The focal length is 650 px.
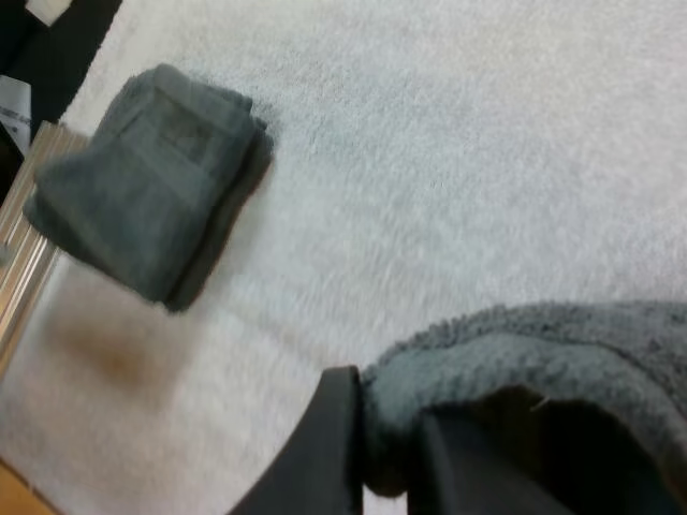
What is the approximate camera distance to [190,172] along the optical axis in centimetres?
44.1

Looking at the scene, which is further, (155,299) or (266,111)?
(266,111)

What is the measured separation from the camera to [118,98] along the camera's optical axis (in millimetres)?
515

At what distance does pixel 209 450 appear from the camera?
428mm

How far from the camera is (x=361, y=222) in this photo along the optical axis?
16.70 inches

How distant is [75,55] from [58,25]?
0.275 feet

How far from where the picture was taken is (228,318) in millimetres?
450

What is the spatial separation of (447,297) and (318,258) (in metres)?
0.094

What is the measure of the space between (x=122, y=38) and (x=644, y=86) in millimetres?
434

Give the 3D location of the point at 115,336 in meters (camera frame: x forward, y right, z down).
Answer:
(0.490, -0.176, 0.051)

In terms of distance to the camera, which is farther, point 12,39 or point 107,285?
point 12,39

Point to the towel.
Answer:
(537, 355)

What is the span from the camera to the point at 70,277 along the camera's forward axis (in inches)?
20.78

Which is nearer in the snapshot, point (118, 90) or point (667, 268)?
point (667, 268)

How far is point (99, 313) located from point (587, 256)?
35.5 cm

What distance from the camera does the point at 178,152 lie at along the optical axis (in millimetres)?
454

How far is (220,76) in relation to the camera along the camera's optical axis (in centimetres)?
51.6

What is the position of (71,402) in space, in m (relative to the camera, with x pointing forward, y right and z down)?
(0.492, -0.209, 0.101)
